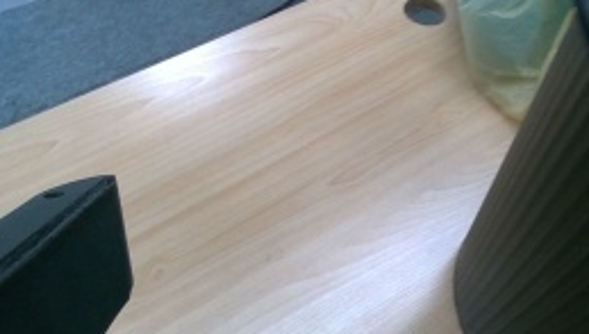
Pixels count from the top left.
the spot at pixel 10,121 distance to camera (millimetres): 1286
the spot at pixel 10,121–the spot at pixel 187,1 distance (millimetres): 601
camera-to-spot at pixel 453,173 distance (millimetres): 433
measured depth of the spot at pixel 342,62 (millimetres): 512
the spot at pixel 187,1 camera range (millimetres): 1553
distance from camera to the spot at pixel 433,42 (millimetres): 530
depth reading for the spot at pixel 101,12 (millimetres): 1521
